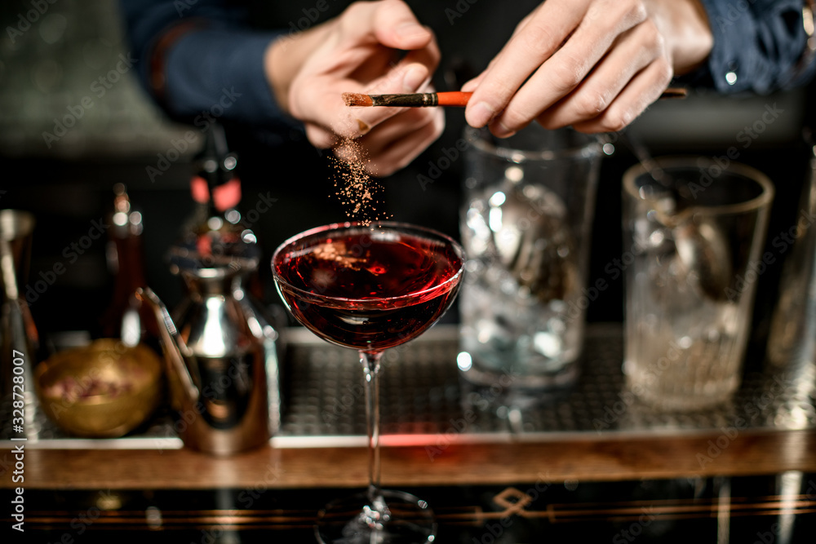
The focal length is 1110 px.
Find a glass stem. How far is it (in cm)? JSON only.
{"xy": [371, 422], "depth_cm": 57.3}
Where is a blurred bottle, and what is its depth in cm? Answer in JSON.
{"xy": [125, 272], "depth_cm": 71.3}
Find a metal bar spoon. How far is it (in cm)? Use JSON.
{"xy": [689, 228], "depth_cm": 66.8}
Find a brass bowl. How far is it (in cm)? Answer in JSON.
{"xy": [99, 387], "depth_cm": 66.1}
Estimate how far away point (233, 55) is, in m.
0.81
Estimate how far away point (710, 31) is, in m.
0.70
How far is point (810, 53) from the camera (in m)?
0.77
